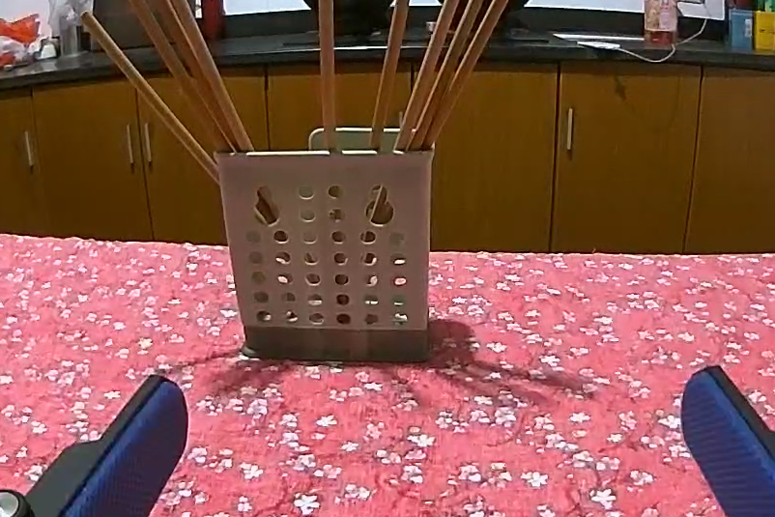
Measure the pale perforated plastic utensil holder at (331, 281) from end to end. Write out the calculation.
Real span ≈ 12.6 cm
Endpoints: (230, 256), (429, 256)
Apparent span = 429 − 230 = 199 px
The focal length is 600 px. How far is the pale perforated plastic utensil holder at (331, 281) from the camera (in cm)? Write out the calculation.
Distance = focal length × real span / apparent span = 600 × 12.6 / 199 = 38.0 cm
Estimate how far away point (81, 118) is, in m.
1.460
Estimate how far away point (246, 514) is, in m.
0.249
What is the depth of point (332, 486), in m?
0.271
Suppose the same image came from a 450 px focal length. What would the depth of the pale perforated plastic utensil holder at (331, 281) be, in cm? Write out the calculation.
Distance = focal length × real span / apparent span = 450 × 12.6 / 199 = 28.5 cm
